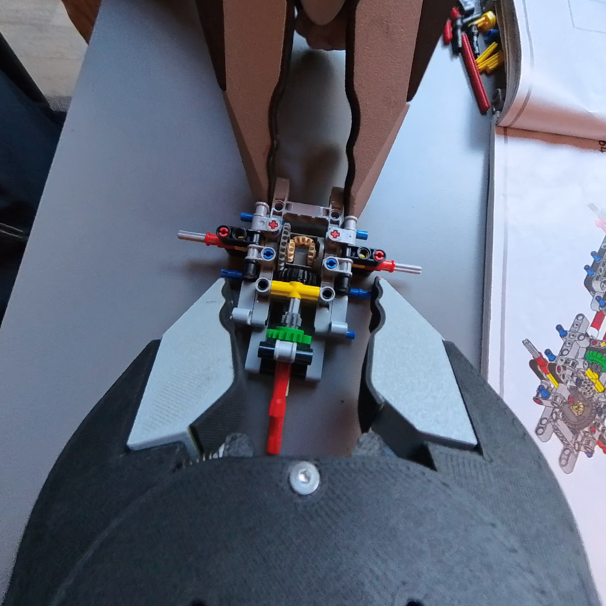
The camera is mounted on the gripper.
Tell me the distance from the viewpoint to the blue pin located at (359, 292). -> 14.3 cm.
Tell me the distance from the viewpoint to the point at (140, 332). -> 14.7 cm.
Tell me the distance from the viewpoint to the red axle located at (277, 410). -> 12.4 cm.
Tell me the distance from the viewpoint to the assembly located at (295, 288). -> 12.6 cm.
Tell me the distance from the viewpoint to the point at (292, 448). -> 13.5 cm.
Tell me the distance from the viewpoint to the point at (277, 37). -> 10.2 cm.
